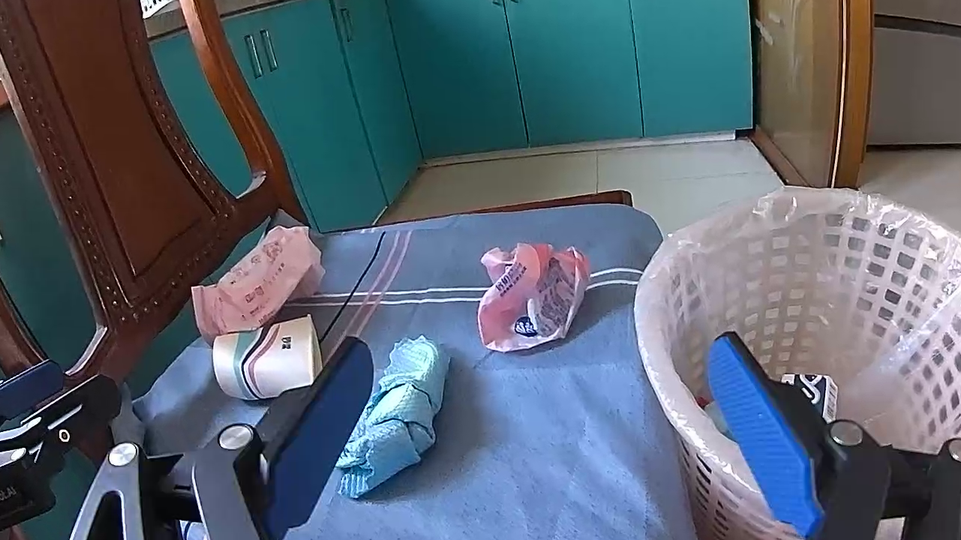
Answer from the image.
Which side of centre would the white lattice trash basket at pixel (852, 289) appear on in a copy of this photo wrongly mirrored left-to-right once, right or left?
left
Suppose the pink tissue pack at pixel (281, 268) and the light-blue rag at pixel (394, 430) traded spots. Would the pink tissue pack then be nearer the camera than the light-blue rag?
yes
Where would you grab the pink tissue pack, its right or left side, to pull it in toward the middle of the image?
right
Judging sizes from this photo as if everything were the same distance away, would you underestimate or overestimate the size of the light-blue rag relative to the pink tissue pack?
overestimate
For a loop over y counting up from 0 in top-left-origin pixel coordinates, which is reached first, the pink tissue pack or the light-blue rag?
the pink tissue pack
